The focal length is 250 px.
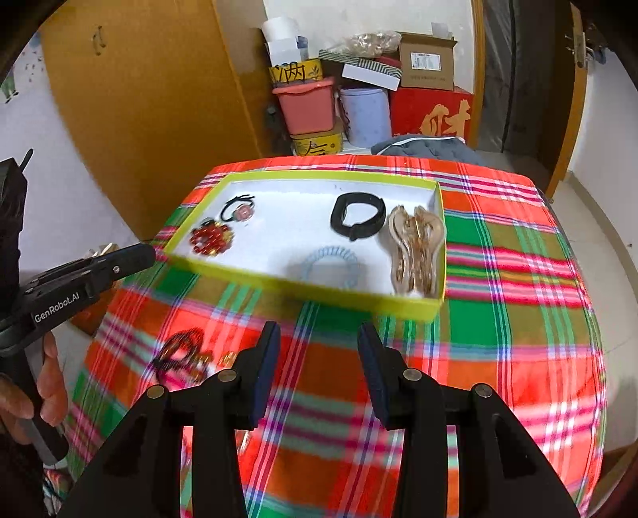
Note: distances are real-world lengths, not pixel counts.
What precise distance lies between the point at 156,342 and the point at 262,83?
84.7 cm

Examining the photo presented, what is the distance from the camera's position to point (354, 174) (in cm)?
26.4

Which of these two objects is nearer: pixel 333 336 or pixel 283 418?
pixel 283 418

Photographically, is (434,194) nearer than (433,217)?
No

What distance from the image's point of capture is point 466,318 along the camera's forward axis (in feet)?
0.559

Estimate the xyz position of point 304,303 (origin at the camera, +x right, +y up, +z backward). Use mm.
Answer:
(-10, -30, -207)

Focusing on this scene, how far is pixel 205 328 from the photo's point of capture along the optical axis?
20.6 cm

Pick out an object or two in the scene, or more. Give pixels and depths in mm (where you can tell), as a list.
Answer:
- lime-rimmed tray (303,289): 191 mm
- plaid cloth (499,319): 162 mm
- red bead bracelet (209,239)
- black band (359,217)
- pale blue spiral tie (329,267)

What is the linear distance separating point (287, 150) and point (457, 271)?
2.762 ft

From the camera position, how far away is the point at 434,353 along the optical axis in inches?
6.31

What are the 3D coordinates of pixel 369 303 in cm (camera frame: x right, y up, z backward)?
(3.9, -2.6, -17.7)

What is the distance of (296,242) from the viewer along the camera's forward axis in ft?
0.826

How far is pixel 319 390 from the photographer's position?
0.524ft

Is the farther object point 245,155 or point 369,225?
point 245,155

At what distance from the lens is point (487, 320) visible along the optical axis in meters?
0.165

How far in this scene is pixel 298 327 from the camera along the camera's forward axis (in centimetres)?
19.4

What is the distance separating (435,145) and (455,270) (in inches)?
29.66

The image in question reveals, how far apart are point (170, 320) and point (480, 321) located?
28.8 cm
